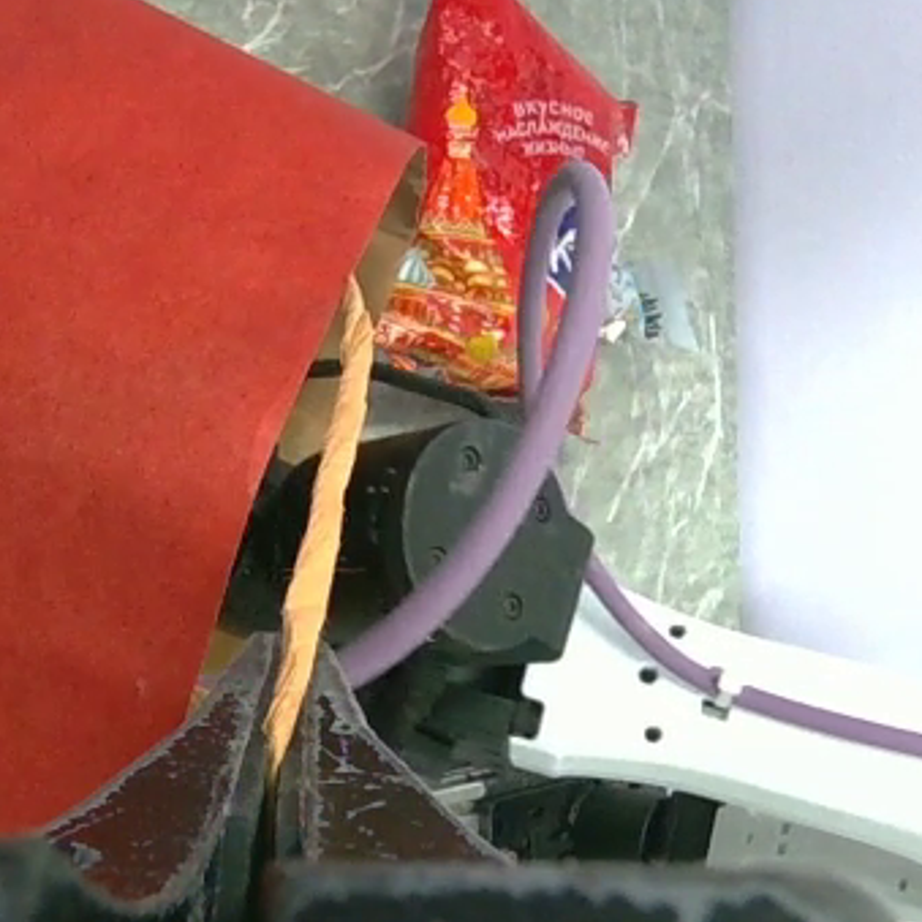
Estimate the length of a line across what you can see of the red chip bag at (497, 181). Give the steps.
Real size ≈ 18.9 cm
Edges: (439, 375), (543, 28)
Size in pixels = sqrt((543 - 439)^2 + (375 - 28)^2) = 362 px
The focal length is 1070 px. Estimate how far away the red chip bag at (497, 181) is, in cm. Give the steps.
Distance from the camera = focal length * real size / size in pixels = 1070 * 18.9 / 362 = 55.9 cm
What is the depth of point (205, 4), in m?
0.514
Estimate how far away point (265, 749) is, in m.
0.102
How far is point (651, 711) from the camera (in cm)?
31.3
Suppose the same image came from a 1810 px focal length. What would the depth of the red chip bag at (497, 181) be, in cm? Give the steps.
Distance from the camera = focal length * real size / size in pixels = 1810 * 18.9 / 362 = 94.5 cm
